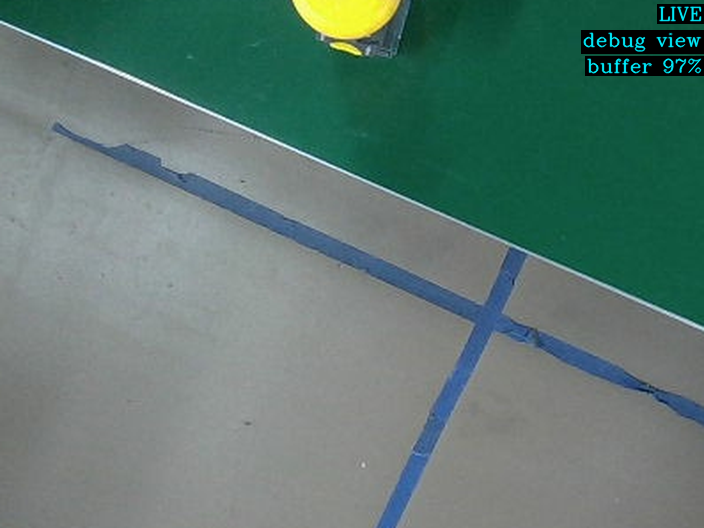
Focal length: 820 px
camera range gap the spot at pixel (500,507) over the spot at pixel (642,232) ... 10.8cm
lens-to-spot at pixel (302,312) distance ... 44.6cm
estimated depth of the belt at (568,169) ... 34.0cm
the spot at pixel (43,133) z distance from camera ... 45.1cm
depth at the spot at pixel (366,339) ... 44.3cm
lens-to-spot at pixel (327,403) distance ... 45.3cm
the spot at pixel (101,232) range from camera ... 45.6cm
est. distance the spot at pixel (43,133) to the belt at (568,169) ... 27.8cm
